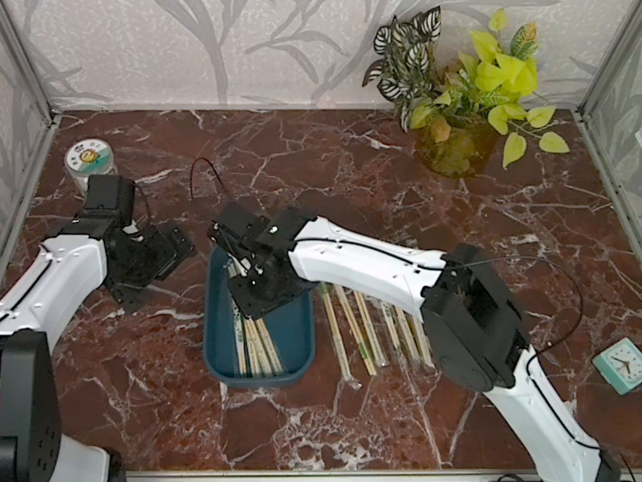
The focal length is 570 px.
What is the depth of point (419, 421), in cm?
82.8
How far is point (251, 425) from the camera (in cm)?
82.7
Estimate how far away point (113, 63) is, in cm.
118.3
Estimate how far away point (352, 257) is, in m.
0.62
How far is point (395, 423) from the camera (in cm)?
82.6
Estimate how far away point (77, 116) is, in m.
1.23
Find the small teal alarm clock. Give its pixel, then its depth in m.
(622, 363), 0.860 m
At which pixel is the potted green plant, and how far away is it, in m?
(453, 110), 0.981 m
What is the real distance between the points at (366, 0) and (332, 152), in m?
0.30
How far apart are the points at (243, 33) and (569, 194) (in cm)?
70.6
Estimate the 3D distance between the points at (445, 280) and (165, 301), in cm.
53.1
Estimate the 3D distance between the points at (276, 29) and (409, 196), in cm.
41.7
